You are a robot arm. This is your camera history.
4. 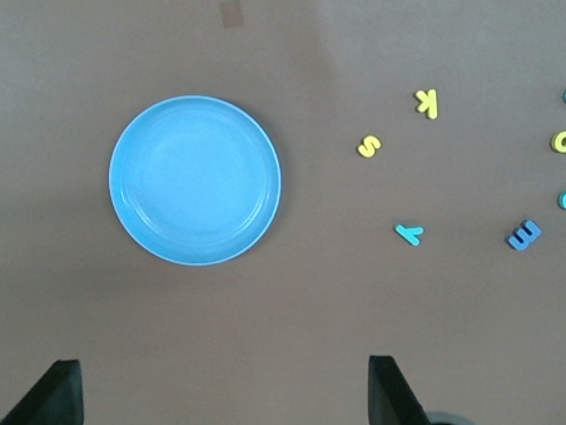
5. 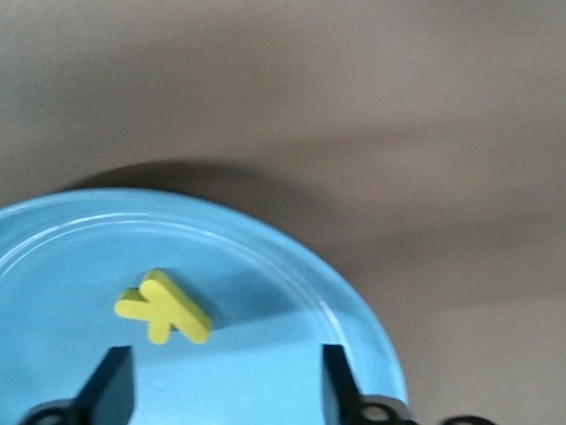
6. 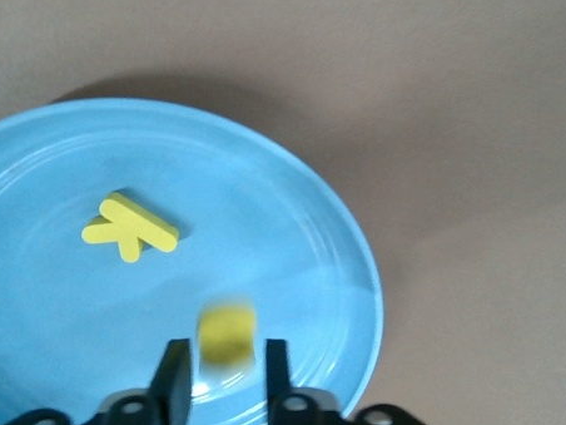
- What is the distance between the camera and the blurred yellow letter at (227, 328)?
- 6.1 in
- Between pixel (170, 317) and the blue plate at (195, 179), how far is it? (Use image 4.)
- 7.1 in
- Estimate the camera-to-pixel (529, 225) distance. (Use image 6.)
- 8.6 in
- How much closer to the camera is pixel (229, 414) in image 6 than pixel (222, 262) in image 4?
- 14.3 in
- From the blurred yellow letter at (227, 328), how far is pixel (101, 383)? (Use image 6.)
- 4.1 in
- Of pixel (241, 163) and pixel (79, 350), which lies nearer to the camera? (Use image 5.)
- pixel (241, 163)
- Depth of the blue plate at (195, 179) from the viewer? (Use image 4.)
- 22.4 in
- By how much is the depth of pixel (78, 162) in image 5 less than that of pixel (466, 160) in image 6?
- 1.5 in
